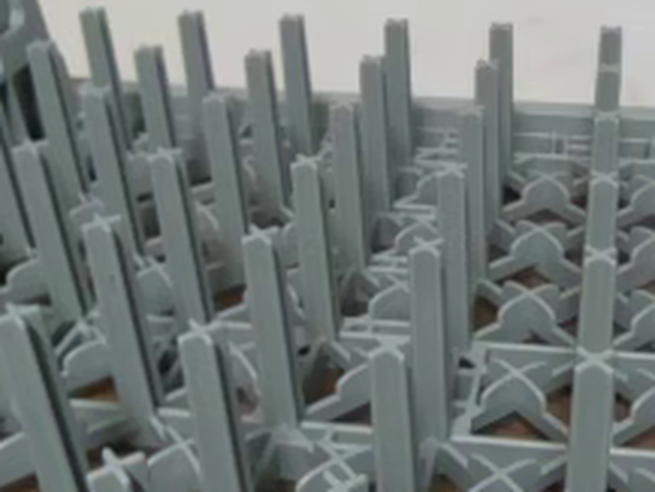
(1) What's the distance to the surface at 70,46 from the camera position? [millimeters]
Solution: The surface at 70,46 sits about 702 millimeters away.
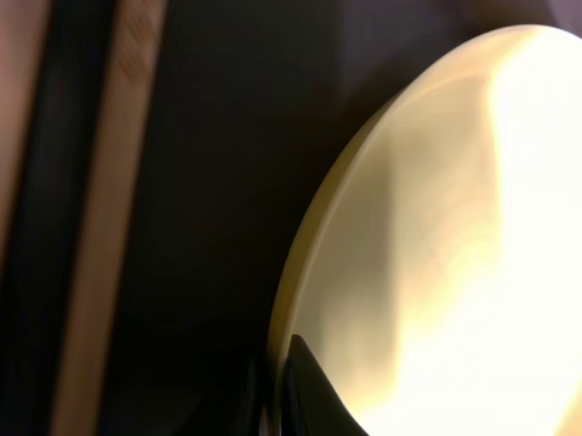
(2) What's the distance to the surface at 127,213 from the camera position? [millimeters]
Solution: The surface at 127,213 sits about 77 millimeters away.
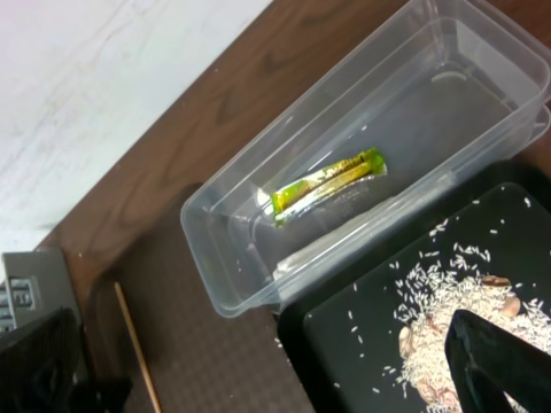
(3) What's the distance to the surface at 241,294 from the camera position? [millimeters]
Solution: The surface at 241,294 sits about 360 millimeters away.
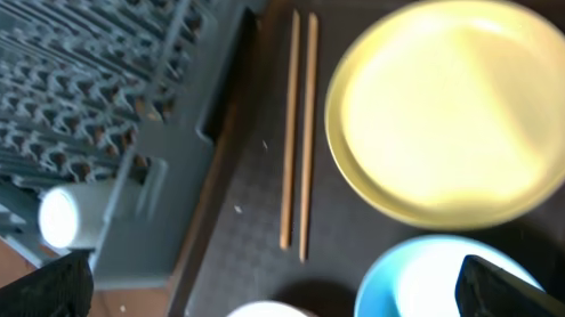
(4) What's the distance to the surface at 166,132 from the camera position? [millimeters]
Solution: The surface at 166,132 sits about 343 millimeters away.
